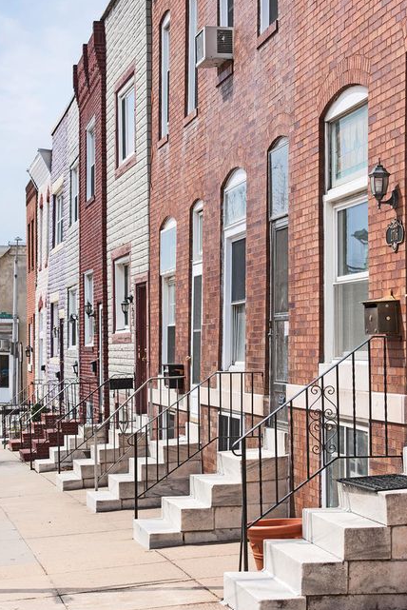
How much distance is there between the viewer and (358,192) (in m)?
8.14

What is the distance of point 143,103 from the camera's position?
611 inches

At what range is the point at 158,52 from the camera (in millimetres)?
14933

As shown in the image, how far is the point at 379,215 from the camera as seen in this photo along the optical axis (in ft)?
24.6

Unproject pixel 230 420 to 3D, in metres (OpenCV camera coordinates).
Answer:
(0.32, 1.37, 11.14)

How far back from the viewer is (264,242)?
1023 cm

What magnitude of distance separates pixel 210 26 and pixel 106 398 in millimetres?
8060

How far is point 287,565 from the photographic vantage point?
637 centimetres

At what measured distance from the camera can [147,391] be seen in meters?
14.4

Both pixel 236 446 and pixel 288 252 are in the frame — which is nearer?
pixel 236 446

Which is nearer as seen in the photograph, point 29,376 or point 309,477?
point 309,477

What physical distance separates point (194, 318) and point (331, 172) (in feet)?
15.1

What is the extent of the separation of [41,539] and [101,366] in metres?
8.30

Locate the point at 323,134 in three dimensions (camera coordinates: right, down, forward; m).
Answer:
(1.13, -1.59, 8.80)

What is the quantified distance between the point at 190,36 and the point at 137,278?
14.1 feet

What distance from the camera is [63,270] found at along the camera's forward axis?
2363cm

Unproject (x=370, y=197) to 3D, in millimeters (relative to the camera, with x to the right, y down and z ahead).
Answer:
(1363, -877, 7666)

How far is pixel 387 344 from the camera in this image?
7.36 meters

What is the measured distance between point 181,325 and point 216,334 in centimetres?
168

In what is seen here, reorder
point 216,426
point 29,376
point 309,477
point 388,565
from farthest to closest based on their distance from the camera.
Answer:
point 29,376, point 216,426, point 309,477, point 388,565

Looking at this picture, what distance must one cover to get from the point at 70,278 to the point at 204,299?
10614 millimetres

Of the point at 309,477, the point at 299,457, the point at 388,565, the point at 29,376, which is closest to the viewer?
the point at 388,565
